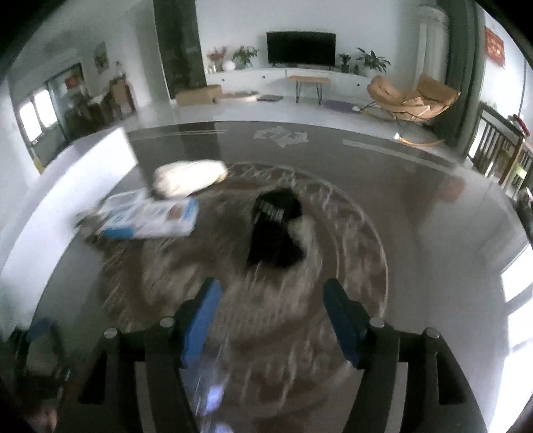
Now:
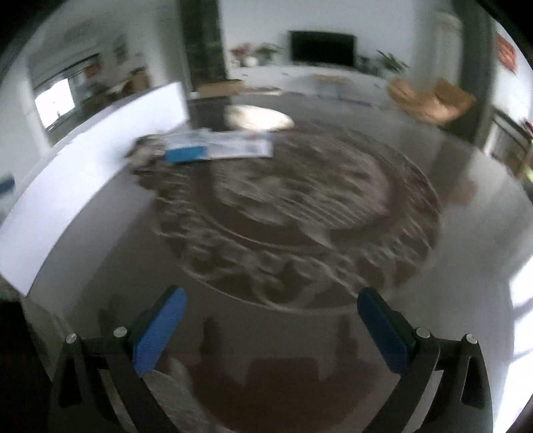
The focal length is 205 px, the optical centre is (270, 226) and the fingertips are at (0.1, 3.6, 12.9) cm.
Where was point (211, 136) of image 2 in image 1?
[141, 211]
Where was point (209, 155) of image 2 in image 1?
[139, 234]
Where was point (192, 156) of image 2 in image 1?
[124, 236]
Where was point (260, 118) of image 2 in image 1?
[186, 181]
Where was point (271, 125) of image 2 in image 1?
[203, 183]
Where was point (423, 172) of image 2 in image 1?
[376, 229]
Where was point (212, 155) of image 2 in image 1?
[141, 234]
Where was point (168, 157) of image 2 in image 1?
[105, 236]
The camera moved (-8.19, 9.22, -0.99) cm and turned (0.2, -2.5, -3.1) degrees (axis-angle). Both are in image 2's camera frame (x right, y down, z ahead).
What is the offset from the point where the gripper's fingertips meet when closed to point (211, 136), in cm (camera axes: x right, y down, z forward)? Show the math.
Same point in image 1: (141, 211)
Lens distortion: too large to triangulate
Depth ~ 24.9 cm
Right of the camera ~ -8.0 cm
Down from the camera ~ -12.1 cm
Offset = (right, down, depth) - fingertips = (-8.0, -12.1, 24.9) - (0.1, 3.6, 12.9) = (-8.1, -15.7, 12.0) cm
Would closing now pinch that exact spot? no
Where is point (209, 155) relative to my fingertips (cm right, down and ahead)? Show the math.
Same point in image 1: (139, 234)
Lens distortion: too large to triangulate
Depth ~ 24.2 cm
Right of the camera ~ -7.8 cm
Down from the camera ~ -9.1 cm
Offset = (right, down, depth) - fingertips = (-7.8, -9.1, 24.2) - (0.1, 3.6, 12.9) = (-7.9, -12.7, 11.3) cm
Would closing now pinch that exact spot? no
